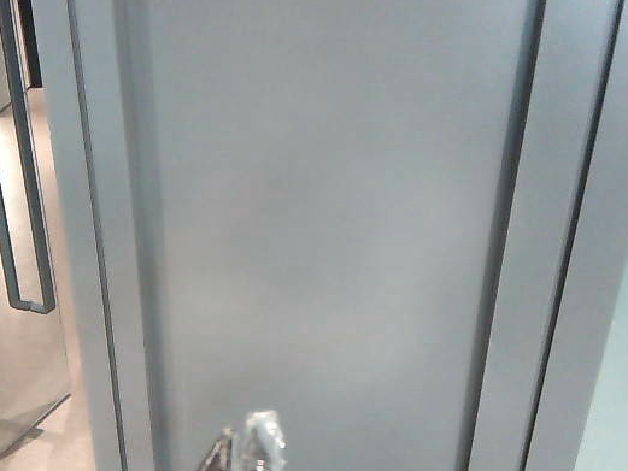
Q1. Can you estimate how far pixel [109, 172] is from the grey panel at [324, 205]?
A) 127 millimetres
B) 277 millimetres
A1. A)

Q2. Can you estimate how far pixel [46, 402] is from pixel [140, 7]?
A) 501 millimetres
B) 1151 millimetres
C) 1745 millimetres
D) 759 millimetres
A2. C)

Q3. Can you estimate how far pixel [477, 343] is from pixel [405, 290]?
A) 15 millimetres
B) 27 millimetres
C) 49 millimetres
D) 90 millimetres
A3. C)

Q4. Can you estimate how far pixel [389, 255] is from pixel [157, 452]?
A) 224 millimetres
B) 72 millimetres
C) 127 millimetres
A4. A)

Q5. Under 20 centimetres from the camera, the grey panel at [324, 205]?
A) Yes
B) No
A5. B)

